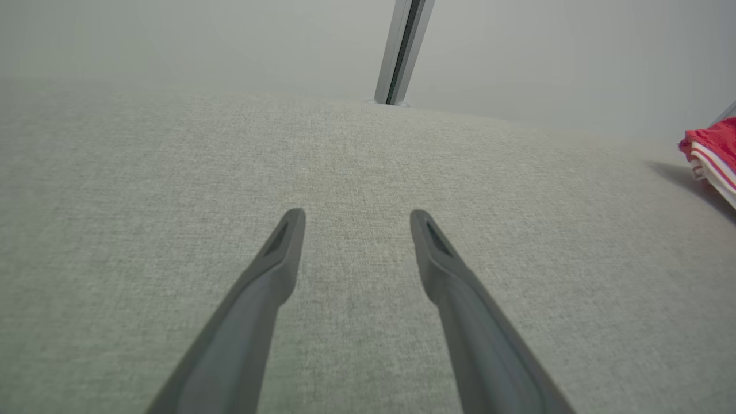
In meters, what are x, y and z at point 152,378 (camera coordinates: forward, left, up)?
(0.094, 0.076, -0.065)

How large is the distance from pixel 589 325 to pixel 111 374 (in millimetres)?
210

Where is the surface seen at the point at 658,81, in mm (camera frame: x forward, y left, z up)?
(703, -758, 292)

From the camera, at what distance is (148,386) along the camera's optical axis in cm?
9.2

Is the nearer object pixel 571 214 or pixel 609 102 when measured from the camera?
pixel 571 214

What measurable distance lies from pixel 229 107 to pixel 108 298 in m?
0.184

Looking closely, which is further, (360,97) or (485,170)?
(360,97)

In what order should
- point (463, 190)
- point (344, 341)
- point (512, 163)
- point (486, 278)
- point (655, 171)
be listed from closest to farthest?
point (344, 341) < point (486, 278) < point (463, 190) < point (512, 163) < point (655, 171)

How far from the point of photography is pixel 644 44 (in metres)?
0.627

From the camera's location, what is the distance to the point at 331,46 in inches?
20.82

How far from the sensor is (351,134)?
0.805ft

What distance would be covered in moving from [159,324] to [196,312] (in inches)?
0.52

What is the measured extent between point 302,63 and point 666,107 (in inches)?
39.42

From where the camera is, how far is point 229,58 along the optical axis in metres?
0.511

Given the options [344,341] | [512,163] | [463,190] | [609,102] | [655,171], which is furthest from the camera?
[609,102]

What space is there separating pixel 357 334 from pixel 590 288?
14.0 cm

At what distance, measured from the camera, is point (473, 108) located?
67.9 centimetres

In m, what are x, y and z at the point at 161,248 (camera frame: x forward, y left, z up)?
(0.130, 0.098, -0.026)

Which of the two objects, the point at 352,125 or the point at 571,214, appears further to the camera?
the point at 352,125

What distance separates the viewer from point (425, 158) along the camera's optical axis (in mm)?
232

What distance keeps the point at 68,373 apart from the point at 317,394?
0.087 m

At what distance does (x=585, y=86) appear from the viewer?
68.2 centimetres

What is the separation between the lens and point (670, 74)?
0.693 m
